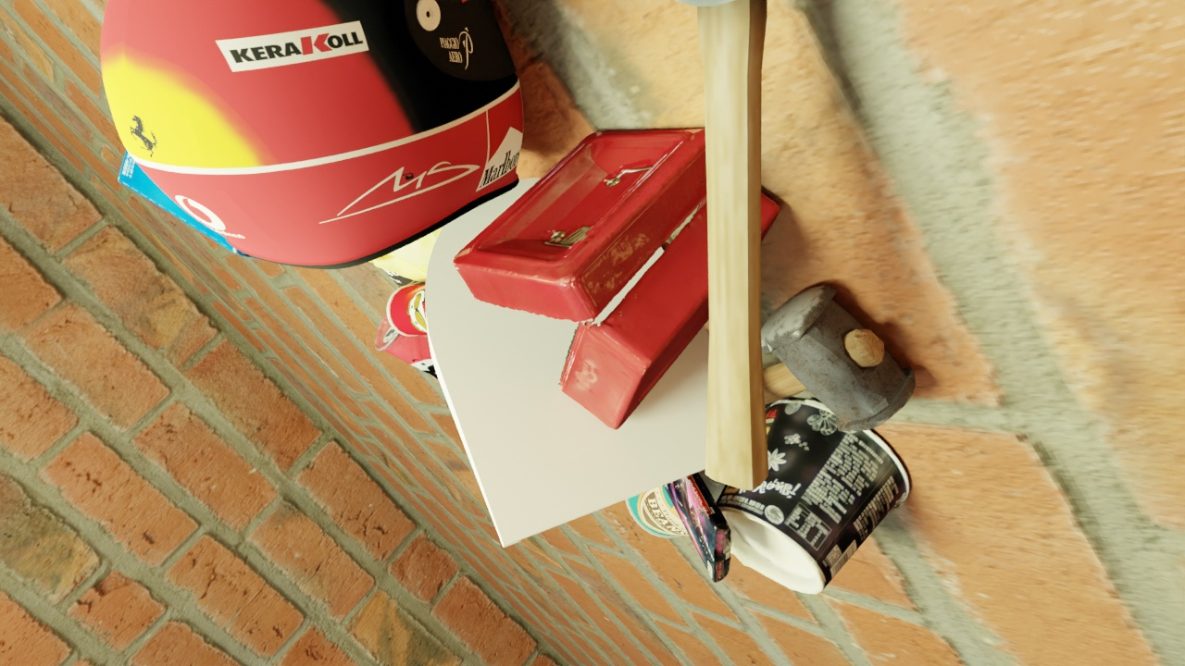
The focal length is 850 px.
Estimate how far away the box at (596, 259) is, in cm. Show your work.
Edges: (507, 309), (701, 129)
Actual span ≈ 17.3 cm
Span in pixels = sqrt((701 - 507)^2 + (309 - 129)^2) = 265 px
Distance from the camera = focal length * actual span / span in pixels = 850 * 17.3 / 265 = 55.5 cm
